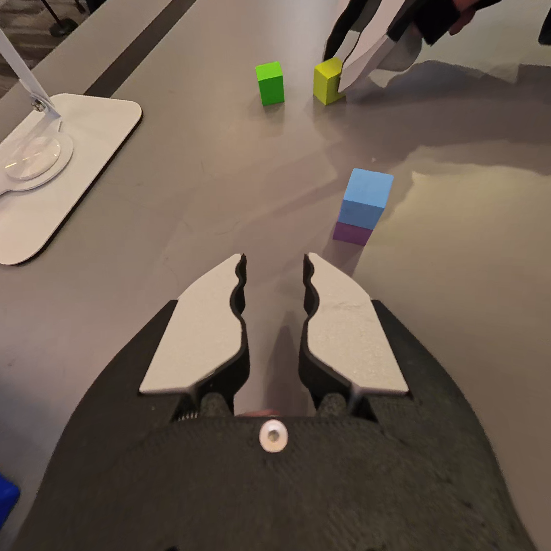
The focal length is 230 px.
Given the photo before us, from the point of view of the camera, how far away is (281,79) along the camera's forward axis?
23.5 cm

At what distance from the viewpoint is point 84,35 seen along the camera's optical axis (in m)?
0.372

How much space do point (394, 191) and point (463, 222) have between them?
0.056 m

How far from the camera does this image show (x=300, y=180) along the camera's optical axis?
21.2 cm

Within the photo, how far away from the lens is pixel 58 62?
351 mm

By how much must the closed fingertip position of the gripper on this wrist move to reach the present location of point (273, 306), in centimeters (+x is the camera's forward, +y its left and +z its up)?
(3.0, 0.2, -3.4)

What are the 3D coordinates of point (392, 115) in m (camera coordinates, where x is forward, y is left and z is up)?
(0.227, -0.114, 0.157)

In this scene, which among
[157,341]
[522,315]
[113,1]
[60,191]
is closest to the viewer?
[157,341]

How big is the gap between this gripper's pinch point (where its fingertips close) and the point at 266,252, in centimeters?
4.9

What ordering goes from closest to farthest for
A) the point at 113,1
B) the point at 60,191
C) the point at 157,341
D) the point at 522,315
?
the point at 157,341 < the point at 522,315 < the point at 60,191 < the point at 113,1

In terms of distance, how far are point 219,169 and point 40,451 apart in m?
0.257

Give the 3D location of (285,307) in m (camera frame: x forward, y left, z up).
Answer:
(0.171, -0.007, -0.024)

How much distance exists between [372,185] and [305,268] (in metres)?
0.070

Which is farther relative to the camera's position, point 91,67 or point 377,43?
point 91,67

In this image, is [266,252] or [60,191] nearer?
[266,252]

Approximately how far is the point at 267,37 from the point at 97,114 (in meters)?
0.238

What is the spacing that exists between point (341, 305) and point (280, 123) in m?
0.231

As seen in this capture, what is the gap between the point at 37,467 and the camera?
153 millimetres

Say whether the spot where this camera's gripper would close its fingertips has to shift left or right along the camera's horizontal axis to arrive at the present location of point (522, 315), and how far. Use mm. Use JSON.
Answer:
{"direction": "right", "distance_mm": 159}

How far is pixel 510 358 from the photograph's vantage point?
14.1 cm

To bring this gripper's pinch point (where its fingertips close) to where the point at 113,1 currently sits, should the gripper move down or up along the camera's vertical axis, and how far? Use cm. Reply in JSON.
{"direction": "up", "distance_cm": 47.0}

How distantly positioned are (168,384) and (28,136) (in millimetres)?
392

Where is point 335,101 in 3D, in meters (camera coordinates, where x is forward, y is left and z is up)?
(0.244, -0.063, 0.183)

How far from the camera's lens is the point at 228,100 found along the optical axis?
10.54 inches

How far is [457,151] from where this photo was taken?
7.94 inches

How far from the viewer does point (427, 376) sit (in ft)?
0.211

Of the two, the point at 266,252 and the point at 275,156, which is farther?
the point at 275,156
